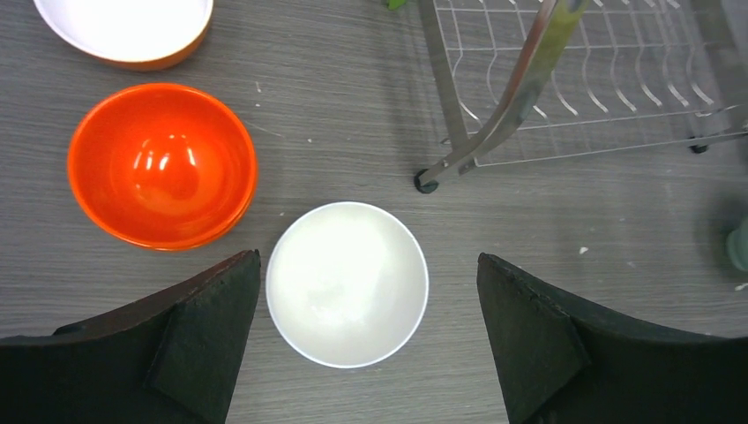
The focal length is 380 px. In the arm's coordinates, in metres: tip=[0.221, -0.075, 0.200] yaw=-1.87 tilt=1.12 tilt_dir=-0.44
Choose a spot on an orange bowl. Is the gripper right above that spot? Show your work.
Orange bowl: at (162, 161)
Going straight down, the gripper lands at: (312, 281)
Gap right in the image ≈ -0.113 m
Gap up in the image ≈ 0.081 m
Image right, in the arm's axes = (cos(yaw), sin(yaw)) = (cos(-1.87), sin(-1.87)) = (-0.295, -0.956)
Image up, in the arm's axes = (-sin(yaw), cos(yaw)) = (0.956, -0.295)
Move = gap right × image right + gap up × image up = -0.113 × (-0.295, -0.956) + 0.081 × (0.956, -0.295) = (0.111, 0.084) m
Target = tip + move = (0.221, -0.075) + (0.111, 0.084) = (0.332, 0.009) m
Distance to move = √(0.111² + 0.084²) = 0.139 m
Lined up (within 0.02 m)? 0.139 ≥ 0.02, so no
